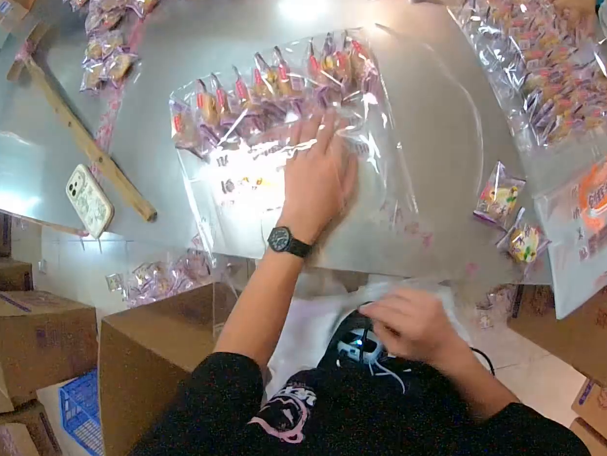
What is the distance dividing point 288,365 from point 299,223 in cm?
26.8

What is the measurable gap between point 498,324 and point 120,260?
162.1 cm

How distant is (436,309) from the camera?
323mm

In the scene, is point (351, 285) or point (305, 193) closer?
point (305, 193)

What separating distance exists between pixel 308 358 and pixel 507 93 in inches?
23.24

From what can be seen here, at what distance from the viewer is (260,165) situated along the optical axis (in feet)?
1.518

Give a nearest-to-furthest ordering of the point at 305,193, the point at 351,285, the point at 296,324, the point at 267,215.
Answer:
the point at 305,193 → the point at 267,215 → the point at 296,324 → the point at 351,285

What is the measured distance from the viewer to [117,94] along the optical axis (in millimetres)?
509

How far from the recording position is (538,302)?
772mm

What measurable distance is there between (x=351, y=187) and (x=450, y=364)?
0.282 meters

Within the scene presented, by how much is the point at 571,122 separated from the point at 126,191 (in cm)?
80.3

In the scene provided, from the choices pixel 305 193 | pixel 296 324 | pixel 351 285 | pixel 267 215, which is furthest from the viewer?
pixel 351 285

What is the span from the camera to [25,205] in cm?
123.4

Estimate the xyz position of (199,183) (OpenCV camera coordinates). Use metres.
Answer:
(-0.173, -0.074, 0.476)

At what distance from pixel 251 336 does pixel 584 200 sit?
0.604 metres

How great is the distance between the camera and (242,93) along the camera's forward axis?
403mm

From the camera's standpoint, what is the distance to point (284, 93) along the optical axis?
1.305 ft

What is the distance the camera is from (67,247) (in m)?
1.249

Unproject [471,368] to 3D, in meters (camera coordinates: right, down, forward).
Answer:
(0.214, 0.182, 0.310)

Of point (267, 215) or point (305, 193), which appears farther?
point (267, 215)

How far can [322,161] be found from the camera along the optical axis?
0.377 metres

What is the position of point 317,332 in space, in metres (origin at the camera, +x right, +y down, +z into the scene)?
(0.024, 0.179, 0.492)
